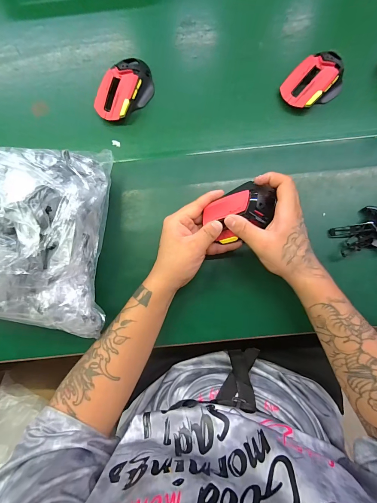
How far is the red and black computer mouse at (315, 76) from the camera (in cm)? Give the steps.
Edges: (281, 84), (342, 84)
Actual size ≈ 9.8 cm
Apparent size = 342 - 281 = 61 px
Focal length ≈ 270 px
Depth = focal length · actual size / apparent size = 270 · 9.8 / 61 = 43.4 cm
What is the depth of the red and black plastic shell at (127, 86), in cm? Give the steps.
Edges: (94, 108), (151, 71)
Actual size ≈ 11.2 cm
Apparent size = √((151 - 94)² + (108 - 71)²) = 68 px
Depth = focal length · actual size / apparent size = 270 · 11.2 / 68 = 44.5 cm
